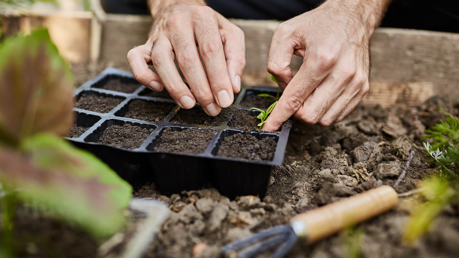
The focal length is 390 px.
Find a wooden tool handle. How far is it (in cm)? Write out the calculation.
Position in the image: (344, 213)
Opposite edges: (295, 231), (397, 194)
Apparent size = √((397 - 295)² + (231 - 194)²) = 109 px
Physical size ≈ 8.5 cm
Distance = focal length × physical size / apparent size = 390 × 8.5 / 109 = 30.4 cm
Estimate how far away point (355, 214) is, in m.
0.309
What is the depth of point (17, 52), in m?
0.272
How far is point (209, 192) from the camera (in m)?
0.391
